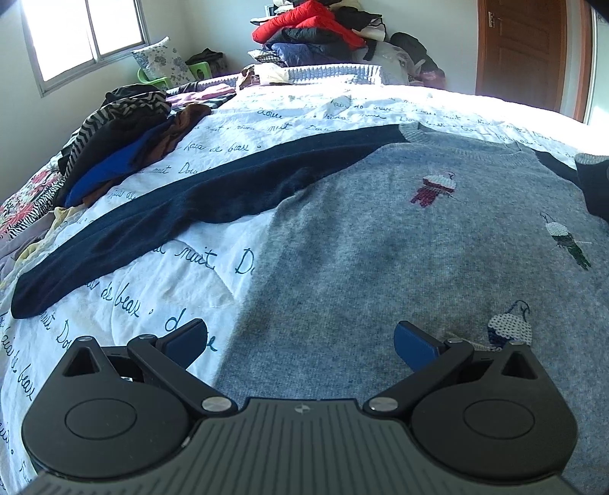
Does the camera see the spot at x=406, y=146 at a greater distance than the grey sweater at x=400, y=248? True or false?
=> True
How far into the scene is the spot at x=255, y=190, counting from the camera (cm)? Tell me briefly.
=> Approximately 28.2 cm.
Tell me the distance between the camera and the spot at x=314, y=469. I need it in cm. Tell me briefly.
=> 4.1 cm.
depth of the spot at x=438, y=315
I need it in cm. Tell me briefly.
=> 16.0 cm or so.
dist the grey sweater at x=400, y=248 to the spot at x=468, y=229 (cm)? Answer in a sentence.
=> I'd say 6.6 cm.
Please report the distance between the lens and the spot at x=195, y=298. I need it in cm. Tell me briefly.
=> Estimated at 20.2 cm.
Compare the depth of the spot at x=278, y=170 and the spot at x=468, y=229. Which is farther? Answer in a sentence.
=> That's the spot at x=278, y=170.
